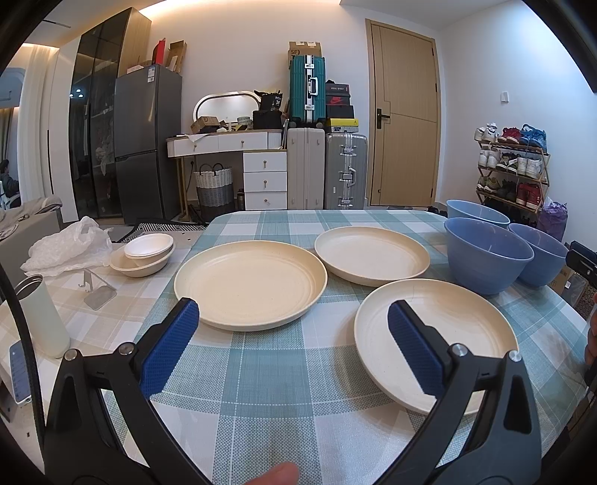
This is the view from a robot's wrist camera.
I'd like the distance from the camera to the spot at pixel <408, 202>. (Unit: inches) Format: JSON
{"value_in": 103.3}
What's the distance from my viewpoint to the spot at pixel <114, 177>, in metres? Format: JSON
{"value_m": 2.069}
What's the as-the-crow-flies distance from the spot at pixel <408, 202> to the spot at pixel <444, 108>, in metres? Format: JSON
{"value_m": 1.467}
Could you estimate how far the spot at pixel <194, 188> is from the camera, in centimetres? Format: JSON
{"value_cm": 229.7}
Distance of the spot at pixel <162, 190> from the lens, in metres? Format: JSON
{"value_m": 2.040}
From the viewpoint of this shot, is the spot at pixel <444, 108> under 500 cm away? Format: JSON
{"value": true}
